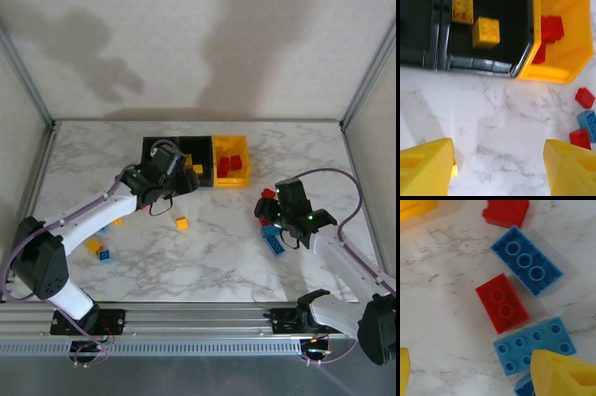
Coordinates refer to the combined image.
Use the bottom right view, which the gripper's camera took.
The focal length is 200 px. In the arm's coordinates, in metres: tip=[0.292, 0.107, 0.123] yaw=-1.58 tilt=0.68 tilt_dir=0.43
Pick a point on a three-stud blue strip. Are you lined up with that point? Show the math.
Three-stud blue strip: pixel (527, 260)
Going straight down, the gripper lands at: (503, 339)
Offset right in the image ≈ 0.023 m
Offset up in the image ≈ 0.072 m
Image right, in the arm's axes = (cos(yaw), sin(yaw)) = (cos(-1.58), sin(-1.58)) = (-0.009, -1.000)
Image up, in the arm's axes = (-sin(yaw), cos(yaw)) = (1.000, -0.009)
Move = offset right × image right + offset up × image up = 0.023 × (-0.009, -1.000) + 0.072 × (1.000, -0.009) = (0.072, -0.024) m
New position = tip + move = (0.292, 0.107) + (0.072, -0.024) = (0.364, 0.083) m
Length of the move = √(0.072² + (-0.024)²) = 0.076 m
Lined up (within 0.02 m)? 0.076 ≥ 0.02, so no
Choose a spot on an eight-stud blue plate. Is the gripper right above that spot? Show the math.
Eight-stud blue plate: pixel (534, 344)
Going straight down, the gripper lands at: (503, 339)
Offset right in the image ≈ 0.027 m
Offset up in the image ≈ -0.003 m
Image right, in the arm's axes = (cos(yaw), sin(yaw)) = (cos(-1.58), sin(-1.58)) = (-0.009, -1.000)
Image up, in the arm's axes = (-sin(yaw), cos(yaw)) = (1.000, -0.009)
Move = offset right × image right + offset up × image up = 0.027 × (-0.009, -1.000) + (-0.003) × (1.000, -0.009) = (-0.003, -0.027) m
New position = tip + move = (0.292, 0.107) + (-0.003, -0.027) = (0.289, 0.080) m
Length of the move = √((-0.003)² + (-0.027)²) = 0.027 m
Lined up (within 0.02 m)? 0.027 ≥ 0.02, so no
